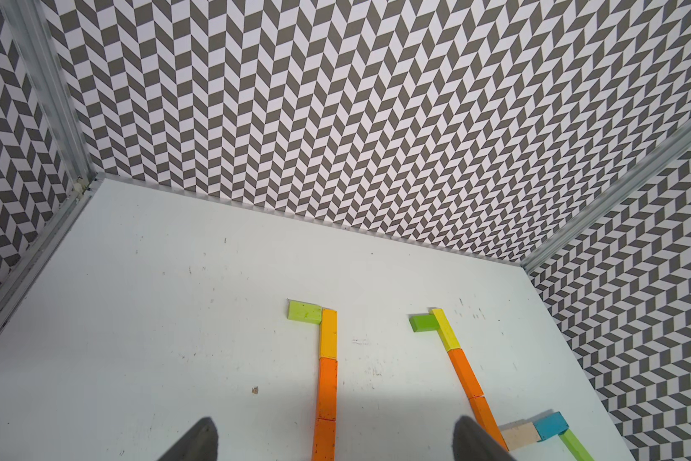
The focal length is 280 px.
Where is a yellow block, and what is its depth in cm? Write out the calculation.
Pixel: (328, 314)
Edge pixels: (328, 357), (329, 309)
Size in pixels = √((329 - 328)² + (357 - 309)²) = 48 px
Physical size ≈ 8.3 cm
Distance from the camera = focal length × physical size / size in pixels = 280 × 8.3 / 48 = 48.4 cm
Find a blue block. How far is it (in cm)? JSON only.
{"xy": [551, 426], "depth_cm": 53.1}
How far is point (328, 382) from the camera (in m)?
0.45
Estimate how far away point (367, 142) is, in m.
0.56
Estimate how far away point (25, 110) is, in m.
0.41
